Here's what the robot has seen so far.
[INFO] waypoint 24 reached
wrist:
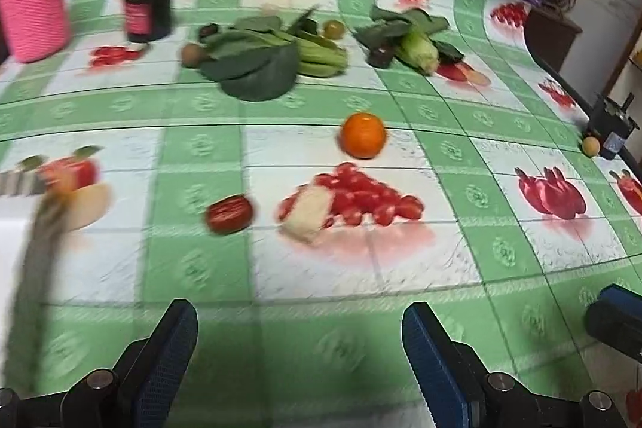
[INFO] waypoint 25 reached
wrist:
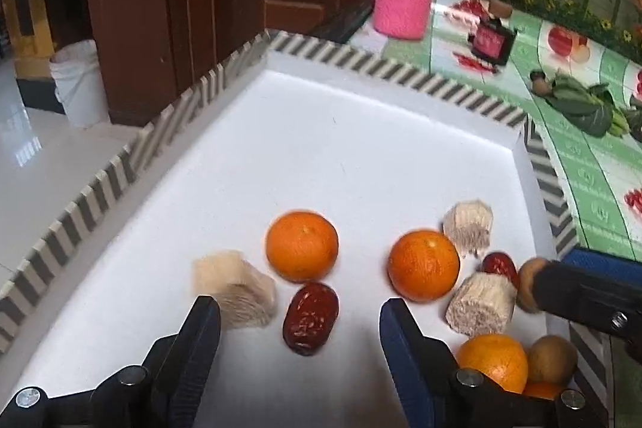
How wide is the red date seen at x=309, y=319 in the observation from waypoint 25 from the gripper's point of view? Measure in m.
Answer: 0.018 m
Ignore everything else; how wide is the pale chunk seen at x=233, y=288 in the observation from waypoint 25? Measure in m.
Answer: 0.031 m
